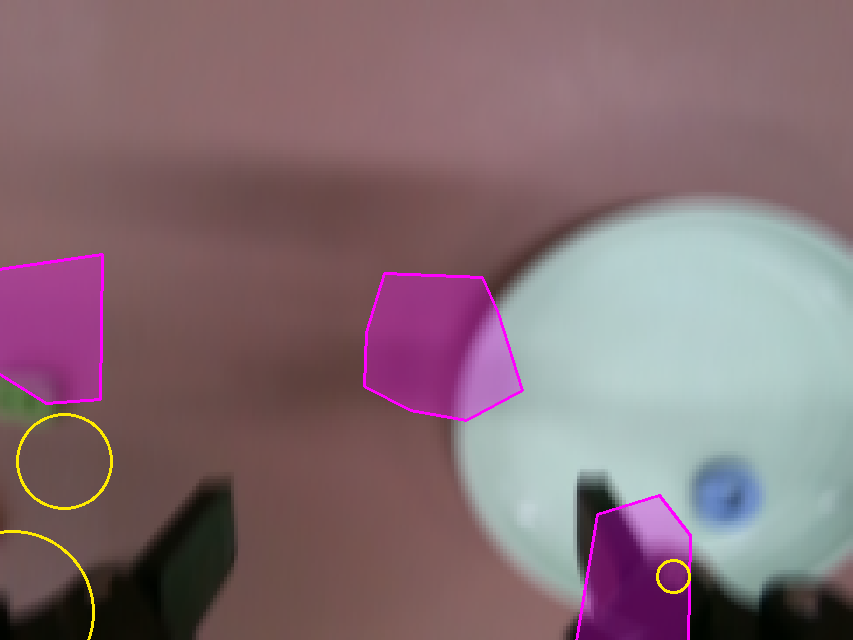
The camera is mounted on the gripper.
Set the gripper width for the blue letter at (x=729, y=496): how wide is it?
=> around 3.4 cm
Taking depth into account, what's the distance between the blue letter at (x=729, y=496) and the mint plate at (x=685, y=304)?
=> around 9.5 cm
